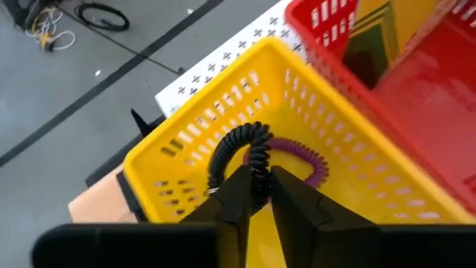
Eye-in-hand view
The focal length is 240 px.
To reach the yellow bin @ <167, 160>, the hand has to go left.
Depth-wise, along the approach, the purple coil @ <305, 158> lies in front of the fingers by 0.05 metres.
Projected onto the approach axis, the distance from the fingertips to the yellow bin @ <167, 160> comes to 0.04 metres.
